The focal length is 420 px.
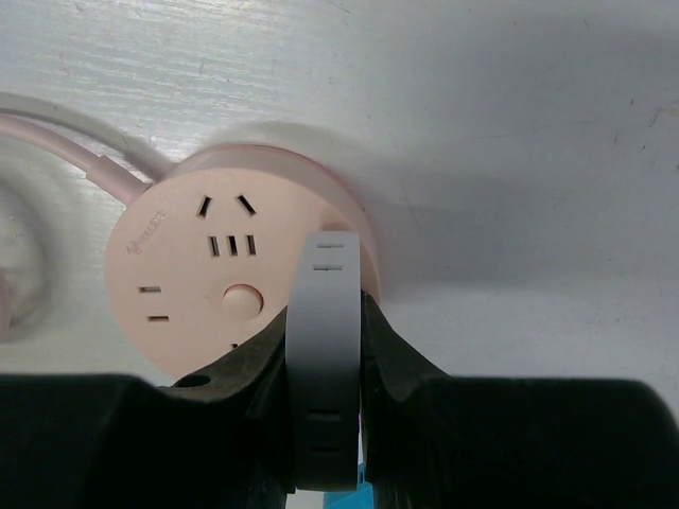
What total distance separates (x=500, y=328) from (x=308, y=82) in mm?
127

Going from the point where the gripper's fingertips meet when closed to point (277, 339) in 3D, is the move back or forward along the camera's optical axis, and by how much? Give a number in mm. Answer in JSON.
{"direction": "back", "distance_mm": 49}

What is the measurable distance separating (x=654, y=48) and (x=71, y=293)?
23.1cm

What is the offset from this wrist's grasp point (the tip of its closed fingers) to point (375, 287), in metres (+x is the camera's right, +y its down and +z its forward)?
(0.015, -0.006, 0.002)

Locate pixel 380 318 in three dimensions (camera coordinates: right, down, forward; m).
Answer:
(0.009, 0.018, 0.115)

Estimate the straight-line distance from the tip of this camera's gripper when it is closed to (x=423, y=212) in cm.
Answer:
4.8

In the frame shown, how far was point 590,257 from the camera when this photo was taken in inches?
6.46

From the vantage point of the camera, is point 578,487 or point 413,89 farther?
point 413,89

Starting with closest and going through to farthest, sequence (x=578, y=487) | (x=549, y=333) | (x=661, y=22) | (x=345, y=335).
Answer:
(x=578, y=487) → (x=345, y=335) → (x=661, y=22) → (x=549, y=333)

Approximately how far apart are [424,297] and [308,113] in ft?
0.282

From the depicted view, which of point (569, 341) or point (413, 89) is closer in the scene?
point (413, 89)

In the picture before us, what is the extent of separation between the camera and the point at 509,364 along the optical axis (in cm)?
19.0

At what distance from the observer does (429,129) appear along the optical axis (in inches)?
5.57

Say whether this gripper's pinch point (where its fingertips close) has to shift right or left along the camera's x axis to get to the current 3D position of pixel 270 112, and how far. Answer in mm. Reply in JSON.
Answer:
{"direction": "left", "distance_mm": 21}

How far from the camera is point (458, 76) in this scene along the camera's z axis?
0.134 metres

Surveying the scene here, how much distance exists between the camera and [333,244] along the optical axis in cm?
12.0

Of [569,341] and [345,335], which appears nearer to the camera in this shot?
[345,335]

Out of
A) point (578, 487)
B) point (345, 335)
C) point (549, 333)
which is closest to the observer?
point (578, 487)

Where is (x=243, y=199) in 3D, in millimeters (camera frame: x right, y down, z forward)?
(-33, -17, 133)

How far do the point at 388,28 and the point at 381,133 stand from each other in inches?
1.26

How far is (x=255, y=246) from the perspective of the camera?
0.451 feet

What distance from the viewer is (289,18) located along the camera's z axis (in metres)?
0.126

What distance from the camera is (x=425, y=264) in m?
0.166

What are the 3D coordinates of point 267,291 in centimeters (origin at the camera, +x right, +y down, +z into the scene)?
(-2.8, 1.3, 14.6)

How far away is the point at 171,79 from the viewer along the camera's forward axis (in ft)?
0.439

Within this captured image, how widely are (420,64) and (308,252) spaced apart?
0.233 ft
